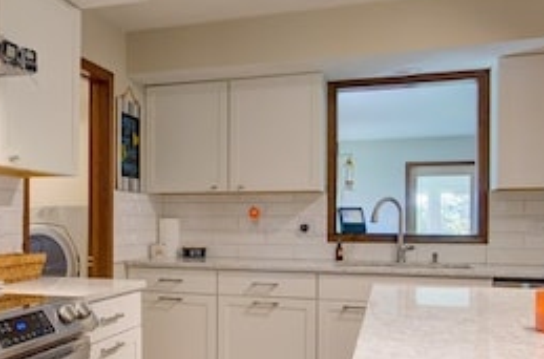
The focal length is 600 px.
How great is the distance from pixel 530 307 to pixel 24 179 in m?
2.14

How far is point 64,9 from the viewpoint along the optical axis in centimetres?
259

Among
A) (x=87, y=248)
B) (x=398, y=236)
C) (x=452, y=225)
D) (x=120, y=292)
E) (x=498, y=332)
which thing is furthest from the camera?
(x=452, y=225)

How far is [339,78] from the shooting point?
4.26 meters

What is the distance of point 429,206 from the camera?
7075 mm

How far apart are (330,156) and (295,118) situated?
0.43 meters

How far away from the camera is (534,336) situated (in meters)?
1.64

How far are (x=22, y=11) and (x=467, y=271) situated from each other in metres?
2.74

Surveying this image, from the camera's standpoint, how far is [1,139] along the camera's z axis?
2.13 metres

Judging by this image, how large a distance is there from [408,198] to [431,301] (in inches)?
201

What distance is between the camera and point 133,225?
398cm

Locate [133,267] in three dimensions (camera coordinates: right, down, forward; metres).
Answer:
(-0.92, 0.58, 3.83)

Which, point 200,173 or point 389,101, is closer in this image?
point 200,173

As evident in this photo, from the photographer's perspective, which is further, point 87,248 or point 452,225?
point 452,225

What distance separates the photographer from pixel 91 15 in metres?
3.54

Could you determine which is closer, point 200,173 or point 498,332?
point 498,332

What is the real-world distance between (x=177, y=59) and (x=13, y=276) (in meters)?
2.03

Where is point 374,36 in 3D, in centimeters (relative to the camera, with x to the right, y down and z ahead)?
(56, -82, 373)

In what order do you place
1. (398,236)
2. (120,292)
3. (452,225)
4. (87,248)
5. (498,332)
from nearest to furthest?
1. (498,332)
2. (120,292)
3. (87,248)
4. (398,236)
5. (452,225)

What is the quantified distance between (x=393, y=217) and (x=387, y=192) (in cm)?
182

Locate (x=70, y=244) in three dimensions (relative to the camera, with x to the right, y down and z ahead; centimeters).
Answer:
(-115, 37, 328)

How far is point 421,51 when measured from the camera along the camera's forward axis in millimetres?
3706

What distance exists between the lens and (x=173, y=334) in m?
3.76
